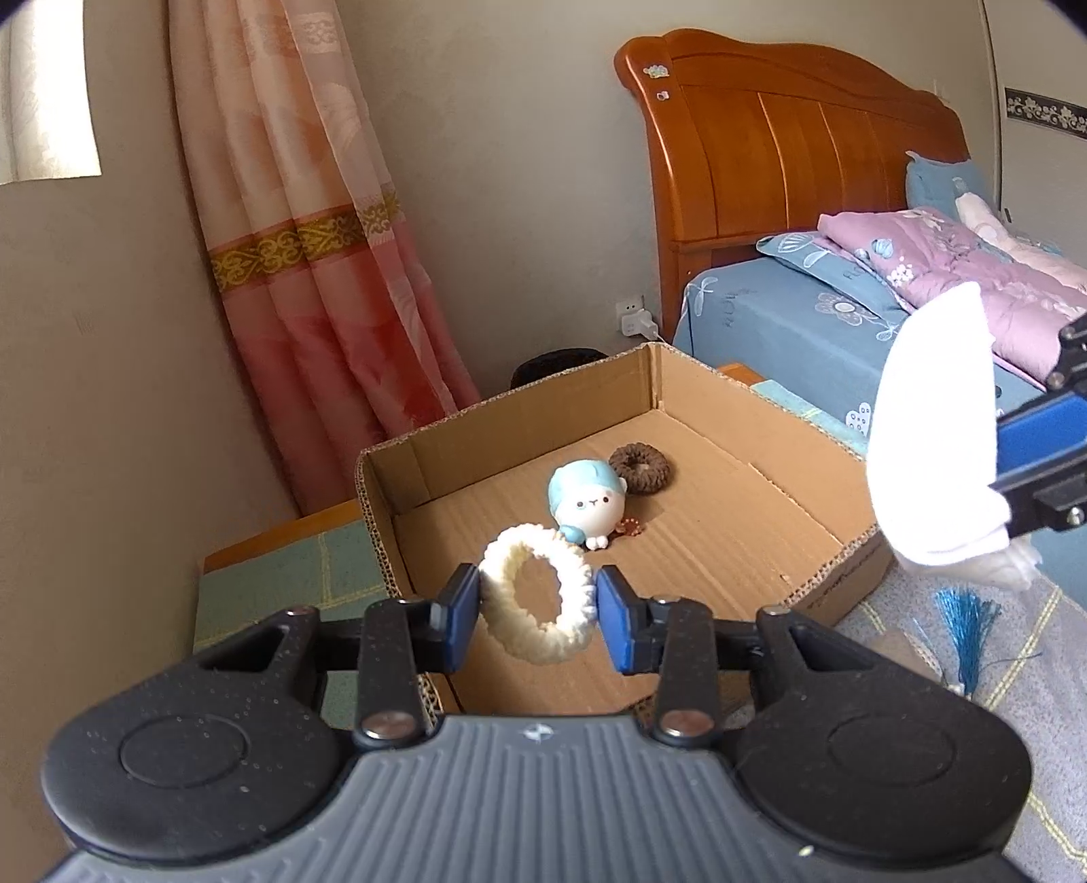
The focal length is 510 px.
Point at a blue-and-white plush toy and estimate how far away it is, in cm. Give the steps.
Pixel: (586, 494)
Endpoints: (587, 460), (587, 547)
Span in pixels = 547 - 460 = 87 px
Actual span: about 5.2 cm
Distance = focal length * actual span / span in pixels = 510 * 5.2 / 87 = 30.5 cm
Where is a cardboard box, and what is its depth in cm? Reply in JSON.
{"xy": [764, 513], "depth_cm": 29.9}
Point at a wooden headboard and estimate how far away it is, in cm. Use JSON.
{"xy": [764, 136], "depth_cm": 99.6}
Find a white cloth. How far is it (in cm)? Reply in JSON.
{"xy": [941, 516], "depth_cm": 7.5}
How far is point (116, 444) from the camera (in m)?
0.282
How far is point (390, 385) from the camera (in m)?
0.751
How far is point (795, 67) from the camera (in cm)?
96.8
